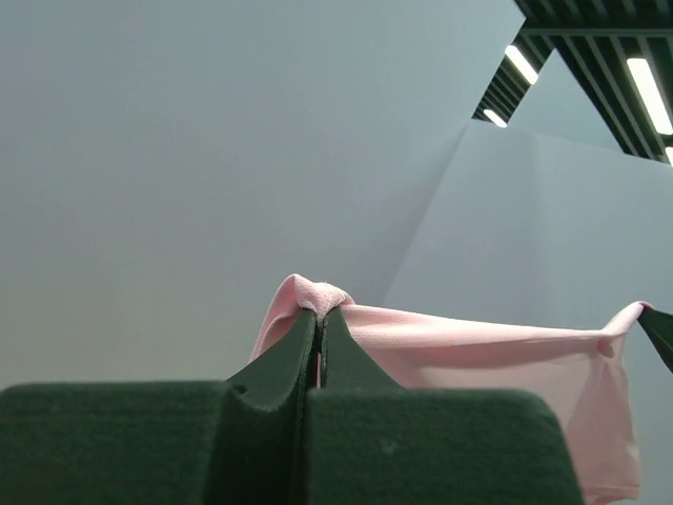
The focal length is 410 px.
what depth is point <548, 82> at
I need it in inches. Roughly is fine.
43 in

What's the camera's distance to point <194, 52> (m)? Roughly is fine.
0.66 m

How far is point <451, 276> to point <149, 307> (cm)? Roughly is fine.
74 cm

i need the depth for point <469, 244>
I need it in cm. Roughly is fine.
109 cm

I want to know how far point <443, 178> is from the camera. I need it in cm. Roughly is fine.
115 cm

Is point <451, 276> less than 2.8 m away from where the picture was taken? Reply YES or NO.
YES

